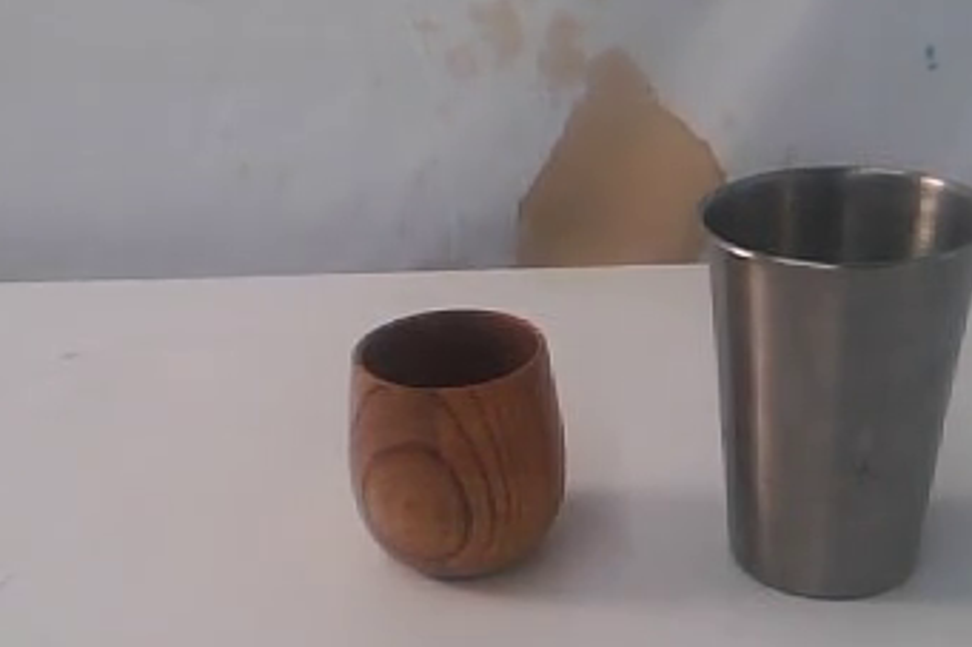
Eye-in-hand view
<question>Nudge the steel tumbler at [850, 386] a little rightward in the picture: are the wooden cup at [454, 443] and the steel tumbler at [850, 386] then closer together or further apart?
A. further apart
B. closer together</question>
<answer>A. further apart</answer>
<question>After mirroring the image horizontally, which of the two has the smaller x coordinate, the wooden cup at [454, 443] or the steel tumbler at [850, 386]?
A. the steel tumbler
B. the wooden cup</question>
<answer>A. the steel tumbler</answer>
